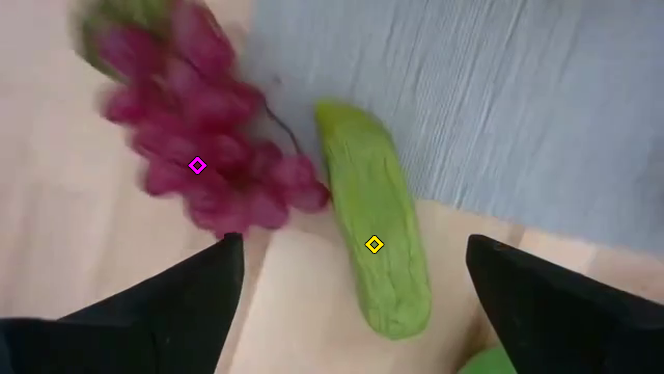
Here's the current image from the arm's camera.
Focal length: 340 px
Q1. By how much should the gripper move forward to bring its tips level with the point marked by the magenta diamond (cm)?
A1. Roughly 4.4 cm

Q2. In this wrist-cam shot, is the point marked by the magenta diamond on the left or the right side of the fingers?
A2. Left

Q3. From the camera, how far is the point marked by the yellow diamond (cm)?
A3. Roughly 15.8 cm

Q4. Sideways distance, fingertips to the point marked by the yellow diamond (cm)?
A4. 1.1 cm to the right

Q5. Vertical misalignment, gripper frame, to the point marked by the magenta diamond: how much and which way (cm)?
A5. 1.4 cm up

